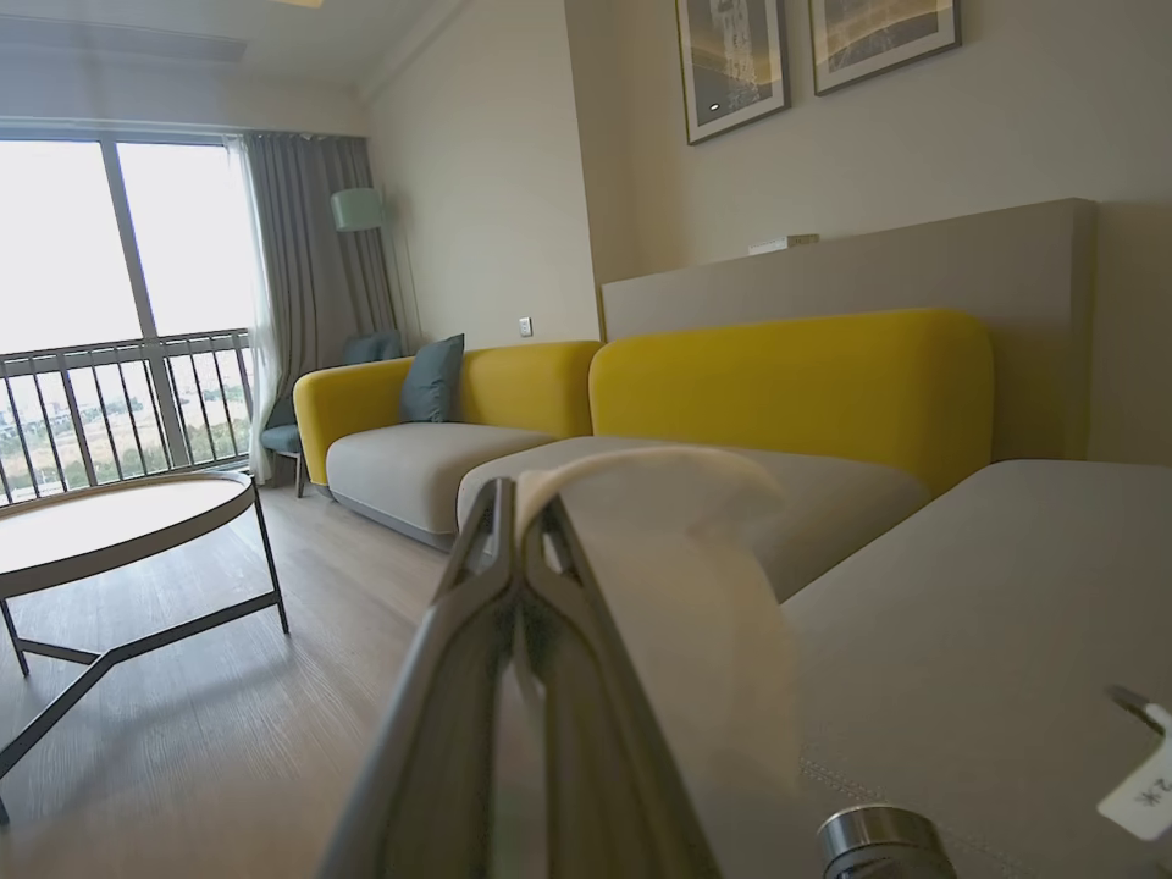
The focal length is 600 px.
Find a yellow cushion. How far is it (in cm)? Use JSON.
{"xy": [858, 386], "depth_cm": 131.8}
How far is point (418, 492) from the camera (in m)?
1.965
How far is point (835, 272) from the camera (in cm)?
155.6
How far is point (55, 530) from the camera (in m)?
1.203
